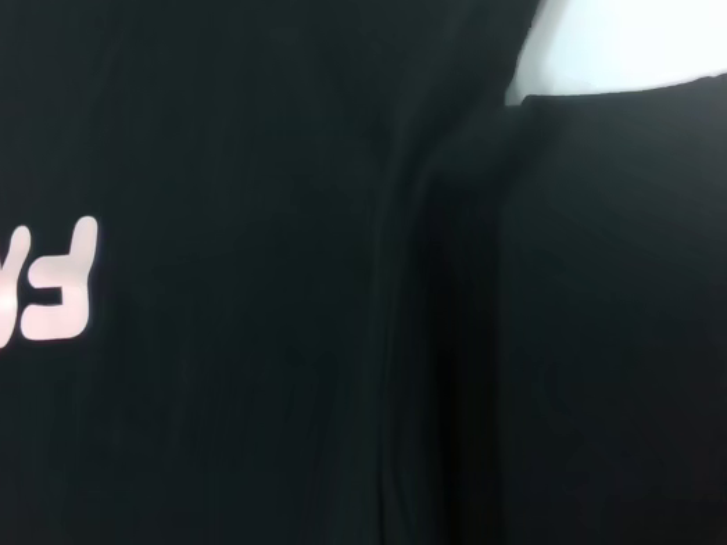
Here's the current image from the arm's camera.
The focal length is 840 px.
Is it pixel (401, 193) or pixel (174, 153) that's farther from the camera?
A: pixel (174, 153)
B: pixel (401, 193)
A
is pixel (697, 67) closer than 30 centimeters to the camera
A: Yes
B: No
A
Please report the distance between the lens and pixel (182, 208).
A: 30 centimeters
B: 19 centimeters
A
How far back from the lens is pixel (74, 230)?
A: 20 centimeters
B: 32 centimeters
B
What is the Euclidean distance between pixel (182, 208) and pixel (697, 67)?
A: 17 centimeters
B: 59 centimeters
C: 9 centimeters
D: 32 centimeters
A
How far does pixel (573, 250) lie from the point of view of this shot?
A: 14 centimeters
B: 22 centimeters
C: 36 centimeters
B
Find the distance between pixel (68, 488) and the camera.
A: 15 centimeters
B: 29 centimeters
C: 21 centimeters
B
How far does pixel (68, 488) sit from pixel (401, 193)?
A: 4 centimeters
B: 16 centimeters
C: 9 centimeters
B
